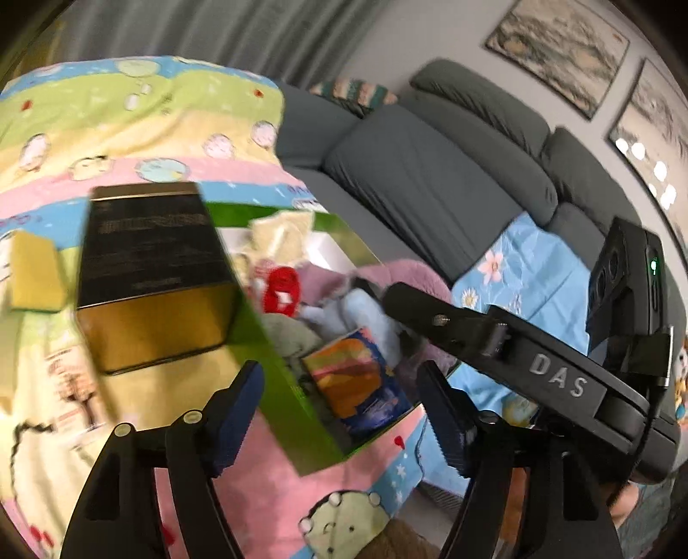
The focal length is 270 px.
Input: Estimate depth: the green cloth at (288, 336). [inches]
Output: approx. 7.6 in
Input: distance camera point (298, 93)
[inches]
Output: approx. 25.5 in
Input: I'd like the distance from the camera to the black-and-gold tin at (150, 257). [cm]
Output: approx. 14.4 cm
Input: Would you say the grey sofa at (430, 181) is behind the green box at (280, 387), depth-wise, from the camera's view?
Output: yes
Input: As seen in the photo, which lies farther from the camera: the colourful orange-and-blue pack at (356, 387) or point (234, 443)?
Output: the colourful orange-and-blue pack at (356, 387)
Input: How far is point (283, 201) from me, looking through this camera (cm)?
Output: approx. 47.9 cm
